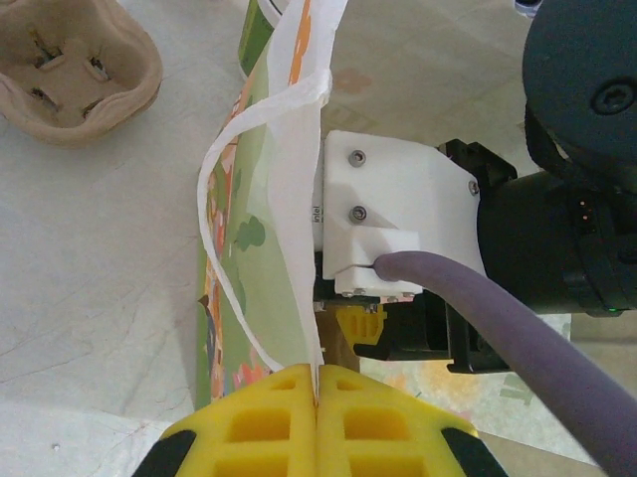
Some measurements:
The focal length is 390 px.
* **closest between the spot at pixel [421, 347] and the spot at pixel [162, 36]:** spot at pixel [421, 347]
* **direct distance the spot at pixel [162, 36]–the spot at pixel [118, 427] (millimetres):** 318
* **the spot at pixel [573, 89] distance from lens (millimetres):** 70
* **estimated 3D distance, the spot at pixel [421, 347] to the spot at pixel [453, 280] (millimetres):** 92
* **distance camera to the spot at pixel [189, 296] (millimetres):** 314
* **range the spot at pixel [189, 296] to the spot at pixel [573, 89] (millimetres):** 294
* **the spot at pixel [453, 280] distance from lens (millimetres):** 77
